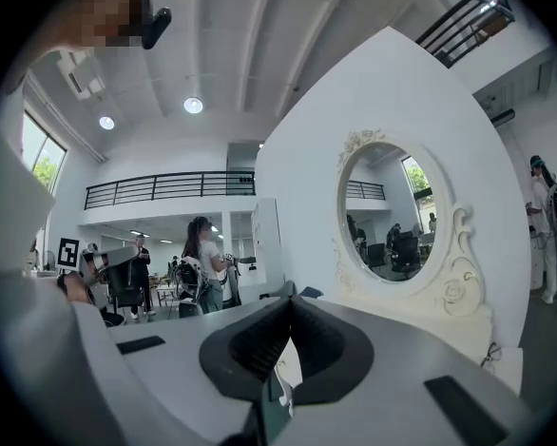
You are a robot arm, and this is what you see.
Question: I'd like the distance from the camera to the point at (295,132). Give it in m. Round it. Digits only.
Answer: 1.3

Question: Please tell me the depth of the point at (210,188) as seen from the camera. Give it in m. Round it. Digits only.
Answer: 4.1

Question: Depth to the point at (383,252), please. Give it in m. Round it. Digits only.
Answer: 0.5

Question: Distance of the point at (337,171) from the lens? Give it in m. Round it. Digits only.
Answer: 0.7

